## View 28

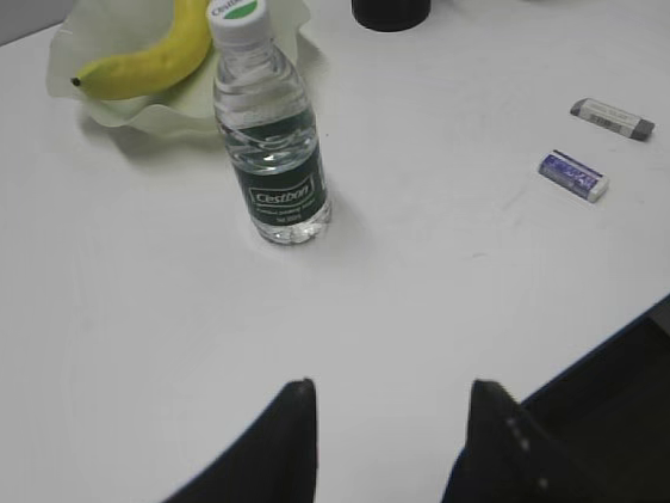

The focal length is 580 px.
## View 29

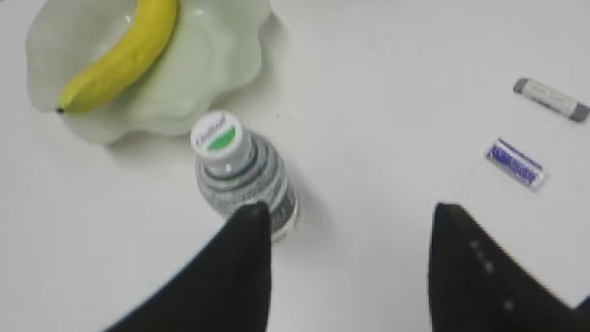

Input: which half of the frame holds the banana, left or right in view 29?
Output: left
